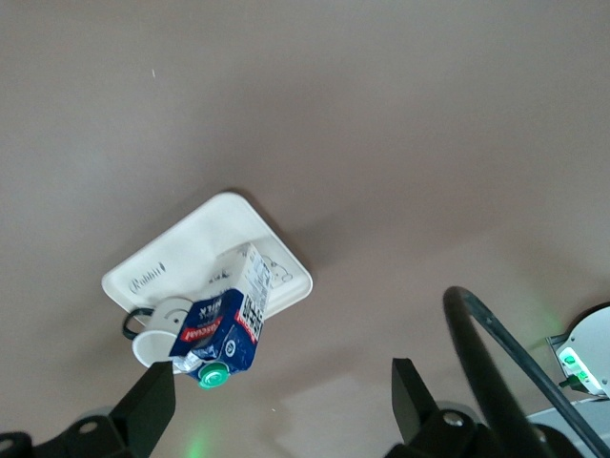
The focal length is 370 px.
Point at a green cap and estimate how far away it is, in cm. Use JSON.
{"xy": [214, 372], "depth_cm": 41.6}
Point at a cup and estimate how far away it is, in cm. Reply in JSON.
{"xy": [151, 345], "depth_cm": 59.3}
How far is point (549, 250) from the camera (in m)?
0.567
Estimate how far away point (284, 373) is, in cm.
72.4
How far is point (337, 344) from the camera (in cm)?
68.1
